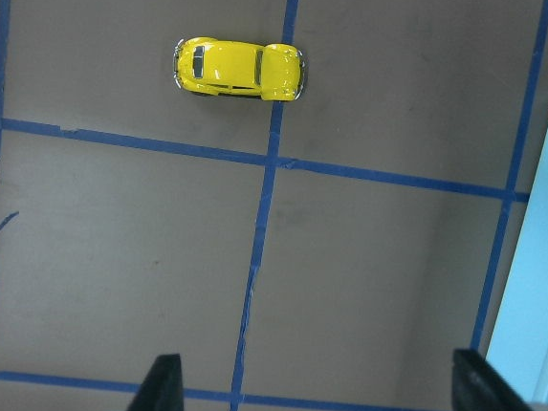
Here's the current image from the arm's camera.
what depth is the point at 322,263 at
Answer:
Approximately 436 mm
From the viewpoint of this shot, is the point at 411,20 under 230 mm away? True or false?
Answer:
False
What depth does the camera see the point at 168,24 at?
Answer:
Approximately 392 mm
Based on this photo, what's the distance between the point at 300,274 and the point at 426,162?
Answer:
Approximately 162 mm
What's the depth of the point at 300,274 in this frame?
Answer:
Approximately 437 mm
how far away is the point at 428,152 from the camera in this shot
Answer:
Approximately 423 mm
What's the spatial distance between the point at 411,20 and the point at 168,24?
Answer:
Approximately 218 mm
